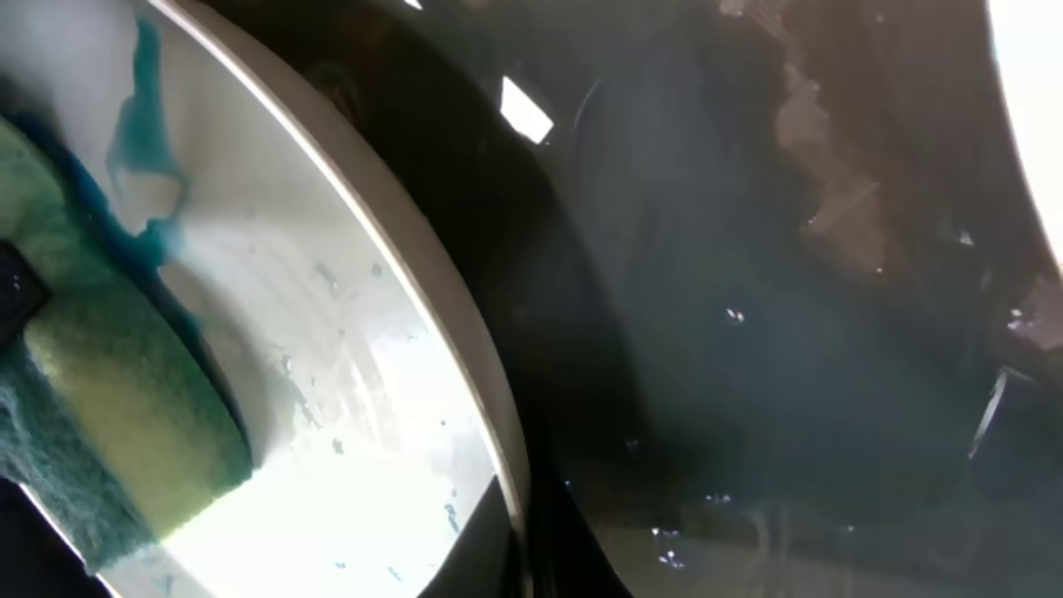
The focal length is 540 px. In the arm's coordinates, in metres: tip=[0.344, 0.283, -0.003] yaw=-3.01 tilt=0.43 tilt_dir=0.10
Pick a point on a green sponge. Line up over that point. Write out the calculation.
Green sponge: pixel (123, 447)
Where the gripper would land: (536, 477)
Offset right in the picture ≈ -0.089 m
Offset up in the picture ≈ -0.006 m, ignoring height (the point only appears above the landing spot because of the viewpoint)
Picture right, in the arm's axes = (cos(yaw), sin(yaw)) = (cos(-3.01), sin(-3.01)) = (-0.991, -0.131)
Picture up, in the arm's axes = (-sin(yaw), cos(yaw)) = (0.131, -0.991)
Move = offset right · picture right + offset up · picture up = -0.089 · (-0.991, -0.131) + (-0.006) · (0.131, -0.991) = (0.087, 0.018) m
New position = tip + move = (0.344, 0.283) + (0.087, 0.018) = (0.431, 0.301) m
Distance to move = √(0.087² + 0.018²) = 0.089 m
Already lined up (within 0.02 m)? 0.089 ≥ 0.02, so no
